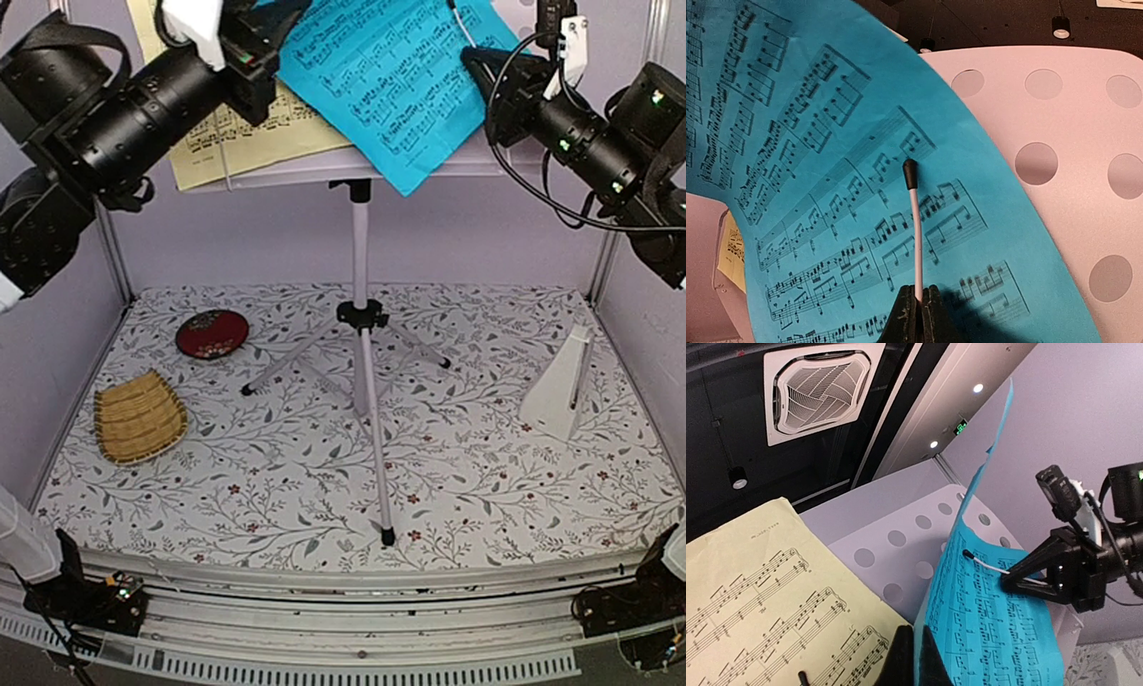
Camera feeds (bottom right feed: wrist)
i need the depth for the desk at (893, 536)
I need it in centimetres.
25.1 centimeters.
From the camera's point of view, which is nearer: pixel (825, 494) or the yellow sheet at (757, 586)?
The yellow sheet at (757, 586).
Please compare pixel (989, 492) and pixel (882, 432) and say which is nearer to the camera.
Pixel (989, 492).
